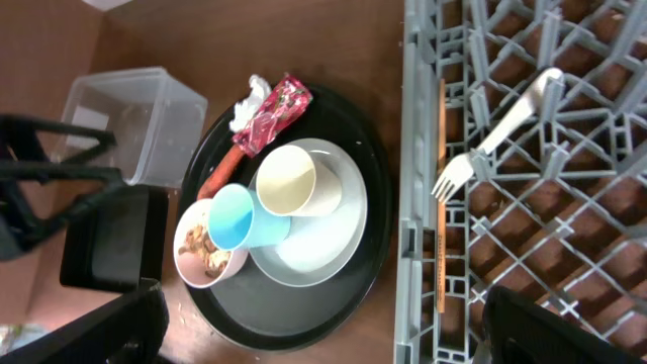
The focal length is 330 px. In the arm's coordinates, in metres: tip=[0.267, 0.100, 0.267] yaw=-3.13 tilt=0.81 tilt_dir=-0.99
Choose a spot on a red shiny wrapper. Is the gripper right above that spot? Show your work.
Red shiny wrapper: pixel (286, 102)
Going straight down, the gripper lands at: (456, 272)
Offset right in the image ≈ -0.203 m
Offset up in the image ≈ 0.226 m
Image right, in the arm's axes = (cos(yaw), sin(yaw)) = (cos(-3.13), sin(-3.13)) = (-1.000, -0.012)
Image up, in the arm's axes = (-sin(yaw), cos(yaw)) = (0.012, -1.000)
Move = offset right × image right + offset up × image up = -0.203 × (-1.000, -0.012) + 0.226 × (0.012, -1.000) = (0.206, -0.224) m
Target = tip + move = (0.267, 0.100) + (0.206, -0.224) = (0.473, -0.124) m
Length of the move = √(0.206² + (-0.224)²) = 0.304 m
Lined up (within 0.02 m)? 0.304 ≥ 0.02, so no
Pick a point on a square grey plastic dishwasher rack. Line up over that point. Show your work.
Square grey plastic dishwasher rack: pixel (547, 212)
Going straight down, the gripper lands at: (456, 272)
Offset right in the image ≈ 0.083 m
Offset up in the image ≈ 0.054 m
Image right, in the arm's axes = (cos(yaw), sin(yaw)) = (cos(-3.13), sin(-3.13)) = (-1.000, -0.012)
Image up, in the arm's axes = (-sin(yaw), cos(yaw)) = (0.012, -1.000)
Move = offset right × image right + offset up × image up = 0.083 × (-1.000, -0.012) + 0.054 × (0.012, -1.000) = (-0.082, -0.055) m
Target = tip + move = (0.267, 0.100) + (-0.082, -0.055) = (0.185, 0.045) m
Length of the move = √((-0.082)² + (-0.055)²) = 0.099 m
Lined up to begin with (within 0.02 m)? 0.099 ≥ 0.02, so no
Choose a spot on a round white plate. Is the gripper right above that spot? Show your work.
Round white plate: pixel (304, 261)
Going straight down, the gripper lands at: (456, 272)
Offset right in the image ≈ -0.181 m
Offset up in the image ≈ 0.009 m
Image right, in the arm's axes = (cos(yaw), sin(yaw)) = (cos(-3.13), sin(-3.13)) = (-1.000, -0.012)
Image up, in the arm's axes = (-sin(yaw), cos(yaw)) = (0.012, -1.000)
Move = offset right × image right + offset up × image up = -0.181 × (-1.000, -0.012) + 0.009 × (0.012, -1.000) = (0.181, -0.007) m
Target = tip + move = (0.267, 0.100) + (0.181, -0.007) = (0.448, 0.093) m
Length of the move = √(0.181² + (-0.007)²) = 0.181 m
Lined up (within 0.02 m)? 0.181 ≥ 0.02, so no
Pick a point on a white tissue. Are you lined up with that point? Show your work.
White tissue: pixel (246, 107)
Going straight down, the gripper lands at: (456, 272)
Offset right in the image ≈ -0.270 m
Offset up in the image ≈ 0.230 m
Image right, in the arm's axes = (cos(yaw), sin(yaw)) = (cos(-3.13), sin(-3.13)) = (-1.000, -0.012)
Image up, in the arm's axes = (-sin(yaw), cos(yaw)) = (0.012, -1.000)
Move = offset right × image right + offset up × image up = -0.270 × (-1.000, -0.012) + 0.230 × (0.012, -1.000) = (0.273, -0.227) m
Target = tip + move = (0.267, 0.100) + (0.273, -0.227) = (0.540, -0.127) m
Length of the move = √(0.273² + (-0.227)²) = 0.355 m
Lined up (within 0.02 m)? 0.355 ≥ 0.02, so no
